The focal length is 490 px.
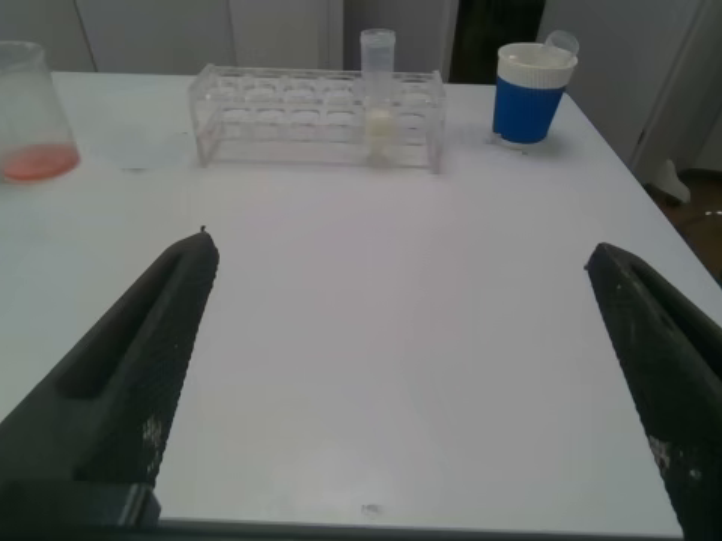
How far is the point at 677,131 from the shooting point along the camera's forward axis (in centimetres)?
164.0

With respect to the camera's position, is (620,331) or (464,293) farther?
(464,293)

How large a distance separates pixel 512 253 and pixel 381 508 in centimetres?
22.8

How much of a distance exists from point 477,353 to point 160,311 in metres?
0.253

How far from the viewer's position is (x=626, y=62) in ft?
4.751

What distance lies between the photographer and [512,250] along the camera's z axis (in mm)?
392

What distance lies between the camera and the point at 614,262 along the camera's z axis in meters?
0.106

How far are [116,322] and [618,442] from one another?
27.3cm

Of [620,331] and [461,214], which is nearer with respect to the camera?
[620,331]

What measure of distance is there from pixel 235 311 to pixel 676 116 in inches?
68.49

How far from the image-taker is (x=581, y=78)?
150.8 cm

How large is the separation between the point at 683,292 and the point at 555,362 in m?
0.135

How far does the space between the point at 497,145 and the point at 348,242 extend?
239 millimetres

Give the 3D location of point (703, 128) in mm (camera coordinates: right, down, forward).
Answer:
(1223, -508, 1729)

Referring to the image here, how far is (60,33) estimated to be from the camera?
1306 mm

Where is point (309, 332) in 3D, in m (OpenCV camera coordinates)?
(-0.034, 0.041, 0.322)

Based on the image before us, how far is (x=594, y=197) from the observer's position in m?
0.454

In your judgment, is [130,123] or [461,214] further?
[130,123]

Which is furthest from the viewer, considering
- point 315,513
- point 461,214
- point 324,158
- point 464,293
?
point 324,158

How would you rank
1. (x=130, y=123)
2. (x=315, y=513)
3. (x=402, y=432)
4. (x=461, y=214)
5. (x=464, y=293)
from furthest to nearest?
(x=130, y=123) → (x=461, y=214) → (x=464, y=293) → (x=402, y=432) → (x=315, y=513)

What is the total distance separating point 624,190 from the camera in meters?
0.467

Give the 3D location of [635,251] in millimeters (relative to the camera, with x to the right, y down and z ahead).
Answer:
(223, -15, 393)

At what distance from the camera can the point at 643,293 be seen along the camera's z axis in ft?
0.314
